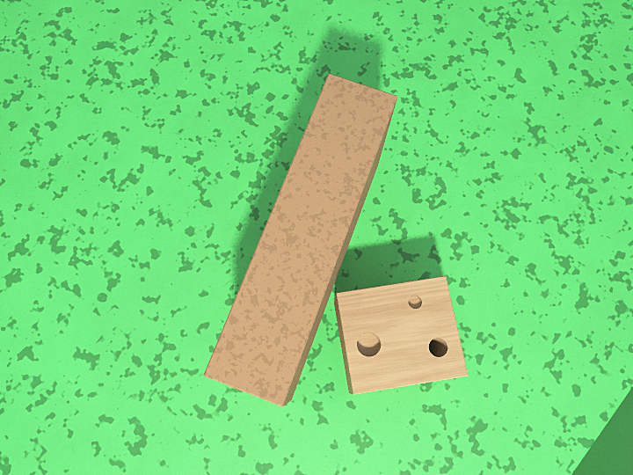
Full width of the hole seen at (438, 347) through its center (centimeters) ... 1.3
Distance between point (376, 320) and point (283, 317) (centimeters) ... 8.6
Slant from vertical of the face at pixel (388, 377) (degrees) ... 90
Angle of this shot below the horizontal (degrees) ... 75
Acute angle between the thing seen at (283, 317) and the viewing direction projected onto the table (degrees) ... 20
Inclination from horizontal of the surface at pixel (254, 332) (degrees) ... 0
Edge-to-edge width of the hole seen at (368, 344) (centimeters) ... 1.6
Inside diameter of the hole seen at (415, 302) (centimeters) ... 0.9
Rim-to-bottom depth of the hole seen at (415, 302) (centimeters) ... 0.5
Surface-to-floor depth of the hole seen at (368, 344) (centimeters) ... 0.8
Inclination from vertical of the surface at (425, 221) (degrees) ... 90
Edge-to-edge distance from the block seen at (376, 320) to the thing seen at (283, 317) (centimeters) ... 0.5
